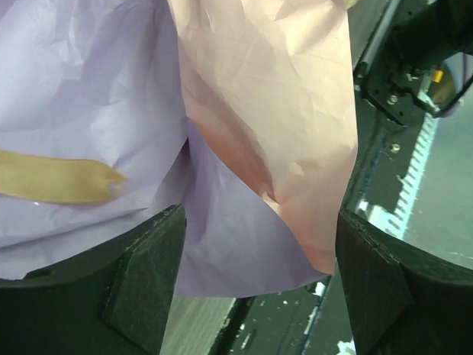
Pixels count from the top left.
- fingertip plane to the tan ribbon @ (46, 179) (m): 0.035
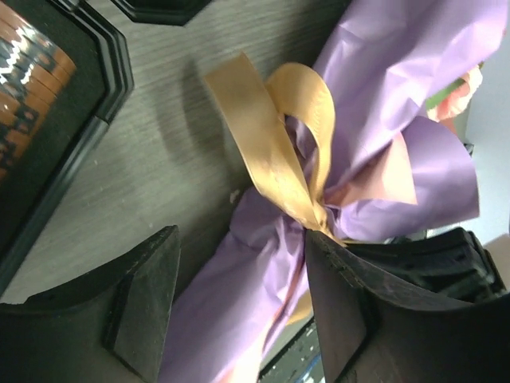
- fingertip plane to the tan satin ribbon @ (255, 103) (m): 0.050
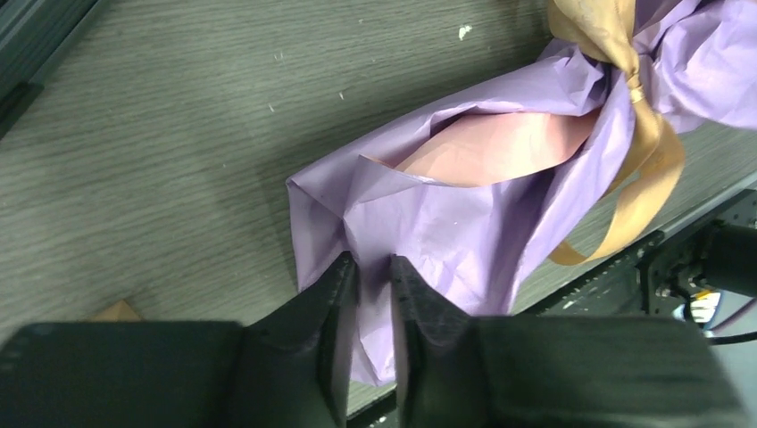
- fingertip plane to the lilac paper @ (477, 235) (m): 0.015
